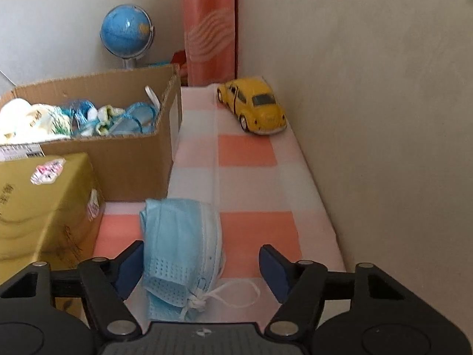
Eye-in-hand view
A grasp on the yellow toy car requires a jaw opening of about 52 mm.
